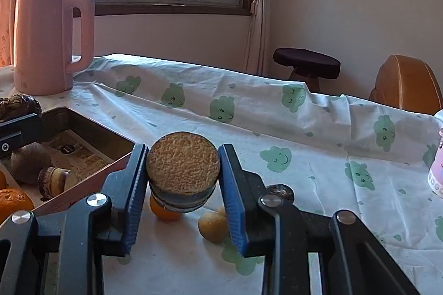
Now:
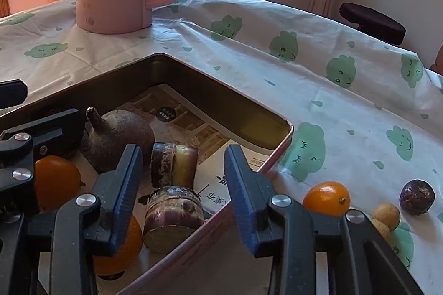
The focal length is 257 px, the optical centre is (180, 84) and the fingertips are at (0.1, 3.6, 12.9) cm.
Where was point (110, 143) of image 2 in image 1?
[21, 159]
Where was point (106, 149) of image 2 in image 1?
[18, 163]
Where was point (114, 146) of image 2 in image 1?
[22, 162]
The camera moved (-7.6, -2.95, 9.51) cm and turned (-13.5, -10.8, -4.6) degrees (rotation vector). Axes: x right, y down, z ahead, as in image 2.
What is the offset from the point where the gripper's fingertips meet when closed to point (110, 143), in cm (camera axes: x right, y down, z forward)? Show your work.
In image 1: (21, 159)
Lens distortion: too large to triangulate
Depth by eye ≈ 15.8 cm
Right of the camera ≈ -4.5 cm
Down from the camera ≈ 3.7 cm
From the fingertips = (right, down, depth) - fingertips = (-4.5, 3.7, 15.8) - (0.1, 3.6, 12.9) = (-4.6, 0.1, 2.9) cm
Between the fingers? no
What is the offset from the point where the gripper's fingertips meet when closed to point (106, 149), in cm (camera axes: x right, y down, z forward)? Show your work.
In image 1: (18, 163)
Lens distortion: too large to triangulate
Depth by eye ≈ 15.8 cm
Right of the camera ≈ -4.8 cm
Down from the camera ≈ 4.2 cm
From the fingertips = (right, down, depth) - fingertips = (-4.8, 4.2, 15.8) - (0.1, 3.6, 12.9) = (-4.9, 0.6, 2.9) cm
Between the fingers? no
